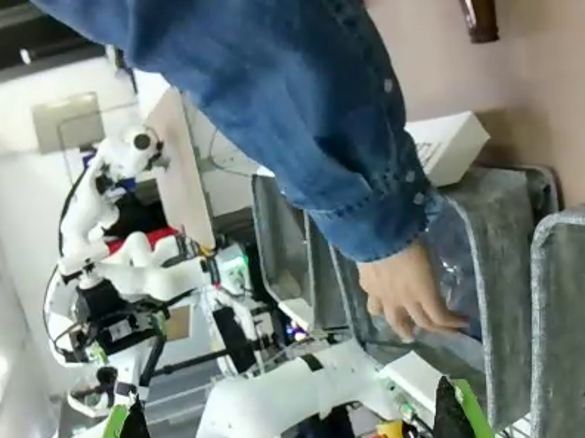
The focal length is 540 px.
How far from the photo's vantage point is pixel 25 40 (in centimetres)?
476.6

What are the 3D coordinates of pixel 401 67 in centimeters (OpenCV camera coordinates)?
(12.2, -17.2, 57.9)

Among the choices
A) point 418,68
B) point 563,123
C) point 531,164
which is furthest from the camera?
point 418,68

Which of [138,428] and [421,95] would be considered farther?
[421,95]

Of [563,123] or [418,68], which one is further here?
[418,68]

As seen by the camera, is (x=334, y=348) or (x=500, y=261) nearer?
(x=500, y=261)

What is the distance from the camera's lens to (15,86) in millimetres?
4860

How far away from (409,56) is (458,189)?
197 millimetres

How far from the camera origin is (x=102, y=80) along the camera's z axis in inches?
201.58

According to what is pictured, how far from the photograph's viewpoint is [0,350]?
3.953 metres

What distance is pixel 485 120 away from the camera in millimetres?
476

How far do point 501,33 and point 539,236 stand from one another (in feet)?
0.675

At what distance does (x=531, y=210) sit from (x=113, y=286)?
0.612 meters

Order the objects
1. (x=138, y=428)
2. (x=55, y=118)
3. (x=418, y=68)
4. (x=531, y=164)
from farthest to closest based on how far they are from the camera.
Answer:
(x=55, y=118) → (x=418, y=68) → (x=531, y=164) → (x=138, y=428)

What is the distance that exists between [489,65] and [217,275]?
1712 mm

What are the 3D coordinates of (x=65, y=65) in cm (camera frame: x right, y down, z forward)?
(-227.4, -161.2, 499.3)

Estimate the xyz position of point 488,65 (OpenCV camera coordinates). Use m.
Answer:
(0.176, -0.141, 0.452)

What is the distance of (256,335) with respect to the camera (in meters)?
2.023

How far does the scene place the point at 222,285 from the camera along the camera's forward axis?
6.738 feet

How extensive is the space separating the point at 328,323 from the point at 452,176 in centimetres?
34.8

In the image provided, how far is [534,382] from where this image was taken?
0.341 metres

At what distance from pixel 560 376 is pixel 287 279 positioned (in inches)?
25.29

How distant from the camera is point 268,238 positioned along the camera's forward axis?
3.127 feet
